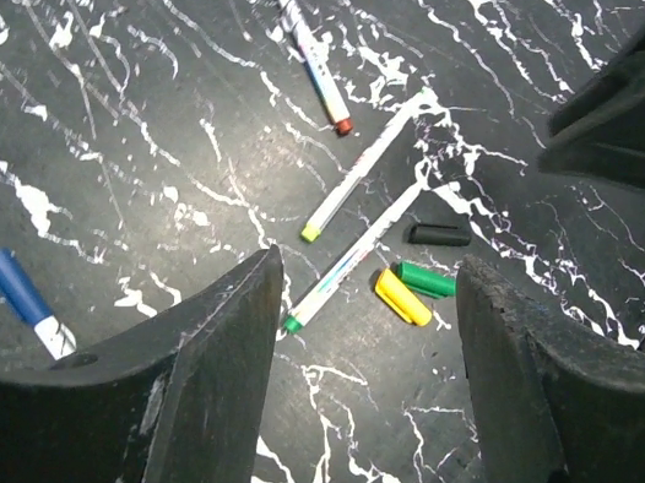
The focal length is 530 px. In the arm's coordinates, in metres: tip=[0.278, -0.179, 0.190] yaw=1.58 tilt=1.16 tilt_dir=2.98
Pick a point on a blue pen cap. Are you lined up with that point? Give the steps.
Blue pen cap: pixel (9, 275)
Where the gripper would land if lowered vertically: (262, 302)
Error right in the picture ≈ -0.128 m
Error up in the picture ≈ 0.008 m
Picture right, in the arm's axes = (cos(yaw), sin(yaw)) = (cos(1.58), sin(1.58)) = (-0.009, 1.000)
Picture up, in the arm's axes = (-sin(yaw), cos(yaw)) = (-1.000, -0.009)
Move = error right · picture right + error up · picture up = -0.128 · (-0.009, 1.000) + 0.008 · (-1.000, -0.009) = (-0.007, -0.128) m
Goal = tip + move = (0.278, -0.179) + (-0.007, -0.128) = (0.271, -0.307) m
Length of the move = √((-0.007)² + (-0.128)²) = 0.128 m
Lined up (within 0.02 m)? 0.128 ≥ 0.02, so no
